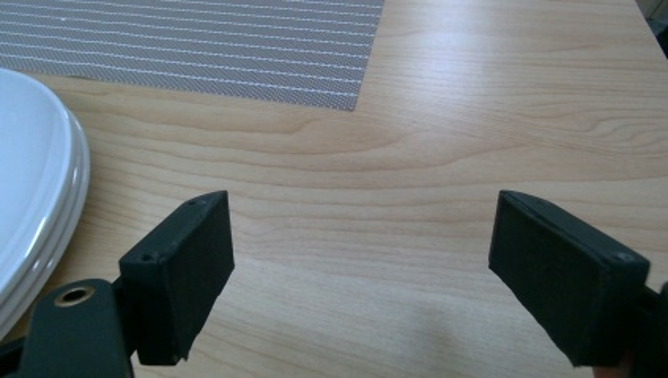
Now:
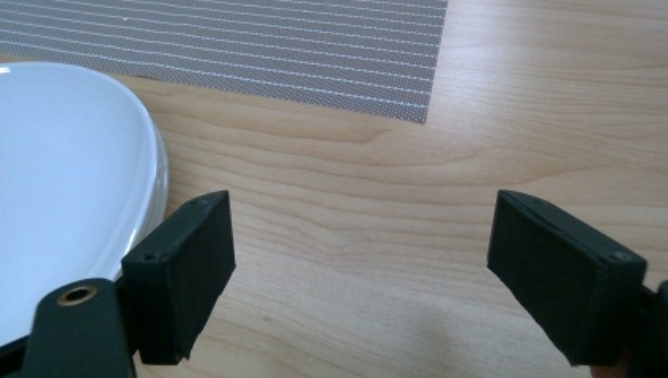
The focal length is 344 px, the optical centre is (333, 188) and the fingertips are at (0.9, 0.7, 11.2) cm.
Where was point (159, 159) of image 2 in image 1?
[75, 157]
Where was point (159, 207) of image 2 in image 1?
[75, 204]
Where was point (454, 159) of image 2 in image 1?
[378, 145]
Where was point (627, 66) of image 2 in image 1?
[551, 49]
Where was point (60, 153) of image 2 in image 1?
out of view
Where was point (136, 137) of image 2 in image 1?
[47, 135]
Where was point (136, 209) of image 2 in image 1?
[42, 207]
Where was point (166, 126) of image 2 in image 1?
[97, 125]
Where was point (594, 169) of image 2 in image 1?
[512, 148]
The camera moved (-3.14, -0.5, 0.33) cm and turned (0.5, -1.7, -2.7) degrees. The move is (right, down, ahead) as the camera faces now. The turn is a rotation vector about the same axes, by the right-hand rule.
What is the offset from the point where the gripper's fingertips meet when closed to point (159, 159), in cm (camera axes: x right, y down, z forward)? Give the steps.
Same point in image 1: (75, 157)
Lens distortion: small
Corrected for the turn = (75, 157) rotated by (-0.5, 1.7, 2.7) degrees = (92, 149)
Parallax in x = 92 - 159 = -67 px
Pixels from centre = 92 - 333 = -241 px
Depth = (focal length · move right - pixels from centre · move ahead) / parallax = (344 · (-3.14) - (-241) · 0.33) / (-67) = (-1080.16 - (-79.53)) / (-67) = -1000.63 / (-67) = 14.9 cm
Right of the camera = (x - centre x) · depth / focal length = (159 - 333) · 14.9 / 344 = -7.5 cm
Down from the camera = (y - centre y) · depth / focal length = (159 - 188) · 14.9 / 344 = -1.3 cm
From the fingertips = (right, down, depth) - fingertips = (-7.5, -1.3, 14.9) - (0.9, 0.7, 11.2) = (-8.4, -2.0, 3.7) cm
Between the fingers? no
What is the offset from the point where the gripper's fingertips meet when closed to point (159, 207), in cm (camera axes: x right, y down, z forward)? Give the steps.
Same point in image 1: (75, 204)
Lens distortion: small
Corrected for the turn = (75, 204) rotated by (-0.5, 1.7, 2.7) degrees = (90, 195)
Parallax in x = 90 - 159 = -69 px
Pixels from centre = 90 - 333 = -243 px
Depth = (focal length · move right - pixels from centre · move ahead) / parallax = (344 · (-3.14) - (-243) · 0.33) / (-69) = (-1080.16 - (-80.19)) / (-69) = -999.97 / (-69) = 14.5 cm
Right of the camera = (x - centre x) · depth / focal length = (159 - 333) · 14.5 / 344 = -7.3 cm
Down from the camera = (y - centre y) · depth / focal length = (207 - 188) · 14.5 / 344 = 0.8 cm
From the fingertips = (right, down, depth) - fingertips = (-7.3, 0.8, 14.5) - (0.9, 0.7, 11.2) = (-8.2, 0.1, 3.3) cm
Between the fingers? no
